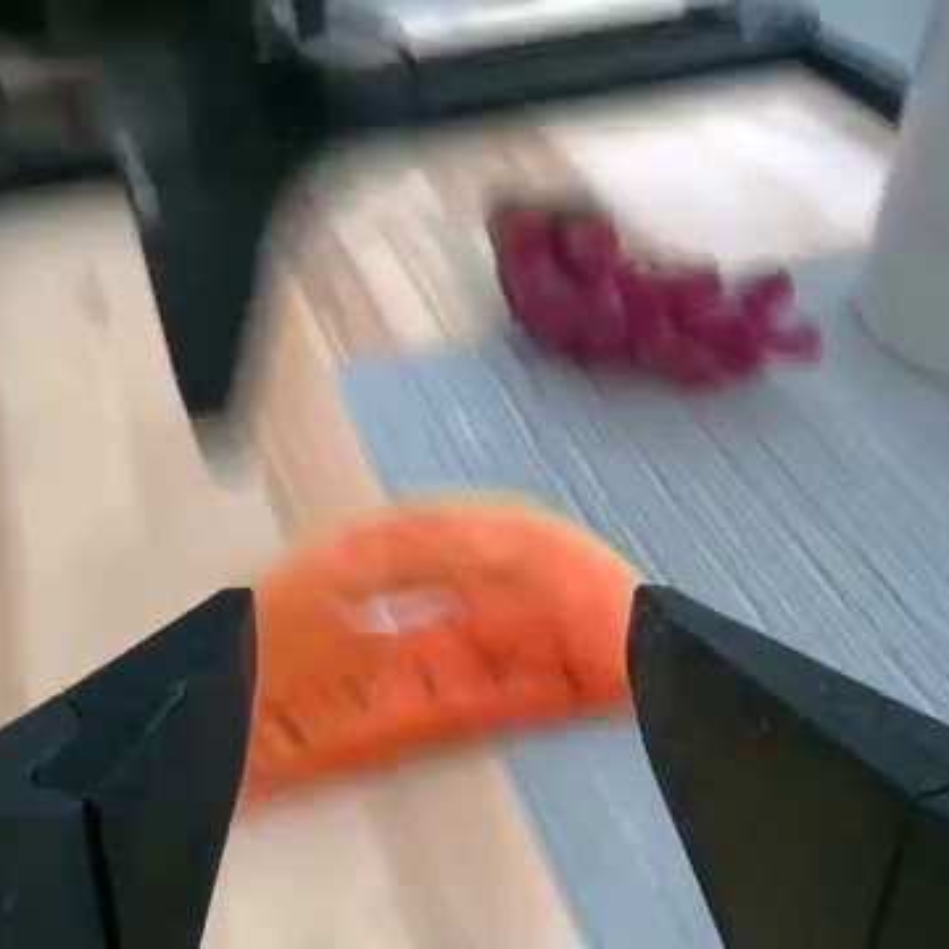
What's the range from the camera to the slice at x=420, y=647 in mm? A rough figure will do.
around 239 mm
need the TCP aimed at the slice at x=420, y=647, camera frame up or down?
down
